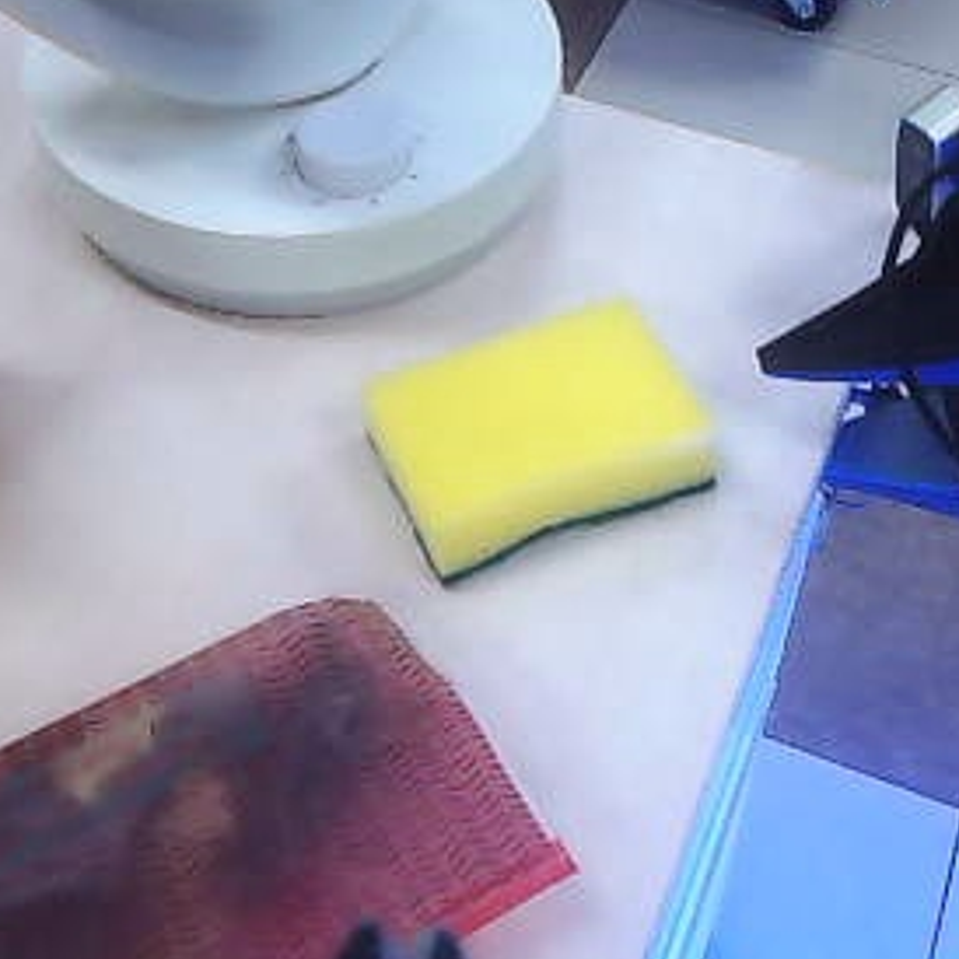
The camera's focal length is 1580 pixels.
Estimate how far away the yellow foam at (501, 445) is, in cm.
53.0
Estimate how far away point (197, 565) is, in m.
0.516
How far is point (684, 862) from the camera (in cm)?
45.4
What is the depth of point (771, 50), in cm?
194.7
